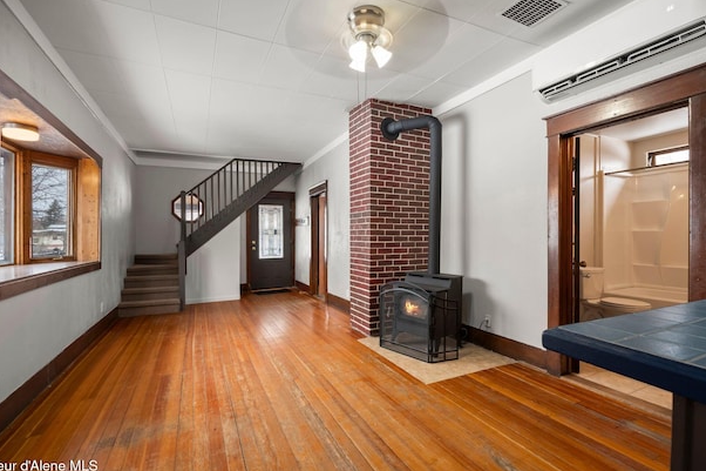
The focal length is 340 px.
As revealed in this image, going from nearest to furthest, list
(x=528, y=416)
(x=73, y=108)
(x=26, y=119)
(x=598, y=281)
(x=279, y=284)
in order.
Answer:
1. (x=528, y=416)
2. (x=26, y=119)
3. (x=73, y=108)
4. (x=598, y=281)
5. (x=279, y=284)

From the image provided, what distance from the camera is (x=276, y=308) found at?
5631 mm

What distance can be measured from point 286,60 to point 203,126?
235 cm

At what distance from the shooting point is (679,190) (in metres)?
4.27

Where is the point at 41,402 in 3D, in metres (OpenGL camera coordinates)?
(-2.25, -1.20, -2.40)

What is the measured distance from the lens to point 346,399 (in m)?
2.43

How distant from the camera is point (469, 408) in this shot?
230cm

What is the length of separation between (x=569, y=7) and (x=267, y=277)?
22.5 ft

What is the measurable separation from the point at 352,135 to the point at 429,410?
3.26 m

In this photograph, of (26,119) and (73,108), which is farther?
(73,108)

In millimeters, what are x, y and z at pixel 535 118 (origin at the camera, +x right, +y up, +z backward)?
(1625, 1044, -3004)

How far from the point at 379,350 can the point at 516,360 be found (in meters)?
1.30

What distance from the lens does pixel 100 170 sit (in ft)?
13.4

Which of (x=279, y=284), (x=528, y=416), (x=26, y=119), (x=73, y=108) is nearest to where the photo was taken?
(x=528, y=416)

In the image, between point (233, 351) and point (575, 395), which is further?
point (233, 351)

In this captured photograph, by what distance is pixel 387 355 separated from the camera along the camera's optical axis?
331 cm

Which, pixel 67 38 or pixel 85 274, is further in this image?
pixel 85 274

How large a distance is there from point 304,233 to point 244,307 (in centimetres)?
216

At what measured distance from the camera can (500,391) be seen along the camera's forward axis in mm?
2536

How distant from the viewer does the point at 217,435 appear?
199 centimetres

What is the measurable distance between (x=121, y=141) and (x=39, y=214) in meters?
2.08

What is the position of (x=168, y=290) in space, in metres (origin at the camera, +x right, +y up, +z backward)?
(-3.02, -0.90, -5.47)

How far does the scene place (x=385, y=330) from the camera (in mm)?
3597
